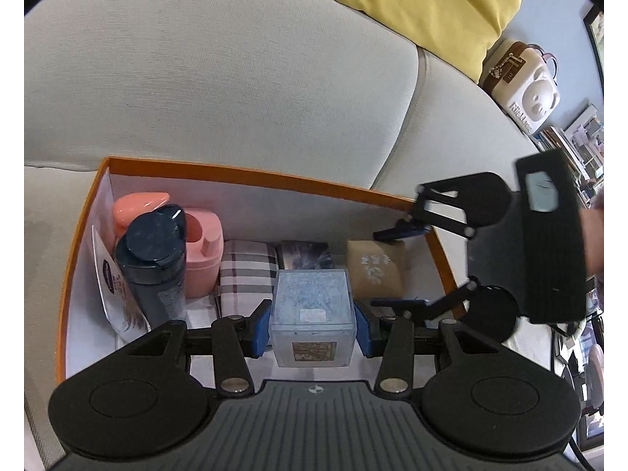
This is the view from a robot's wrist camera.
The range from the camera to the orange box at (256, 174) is 17.7 cm.
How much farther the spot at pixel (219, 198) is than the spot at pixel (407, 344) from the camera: 10.7 cm.
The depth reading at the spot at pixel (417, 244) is 25.0 cm.
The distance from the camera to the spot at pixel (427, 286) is 23.6 cm.
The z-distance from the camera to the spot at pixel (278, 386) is 6.1 cm.
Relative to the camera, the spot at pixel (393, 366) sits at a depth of 6.9 cm.
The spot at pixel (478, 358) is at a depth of 6.4 cm.
